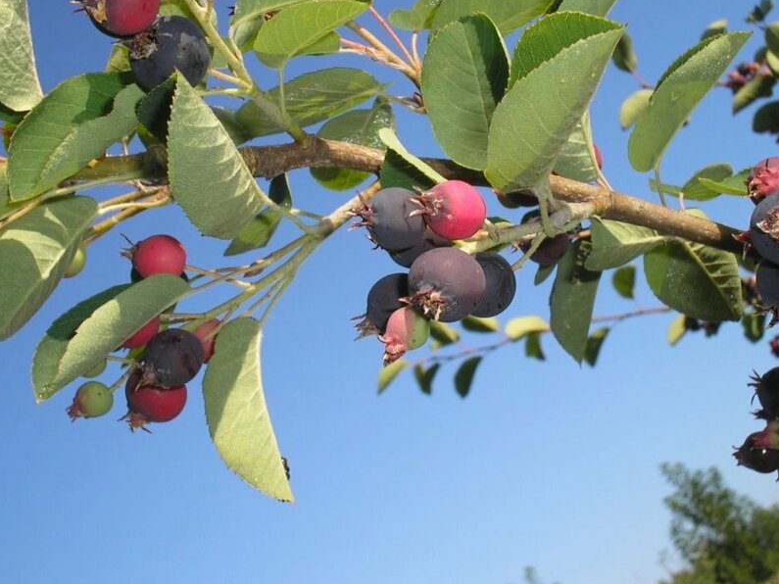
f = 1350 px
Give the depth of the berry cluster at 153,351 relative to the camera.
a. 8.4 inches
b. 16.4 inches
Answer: a.
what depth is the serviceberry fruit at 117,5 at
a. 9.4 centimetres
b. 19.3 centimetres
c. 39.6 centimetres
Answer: b.
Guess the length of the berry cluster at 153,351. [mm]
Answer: 31 millimetres.
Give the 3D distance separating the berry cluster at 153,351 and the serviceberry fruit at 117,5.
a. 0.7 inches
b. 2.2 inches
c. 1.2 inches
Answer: b.
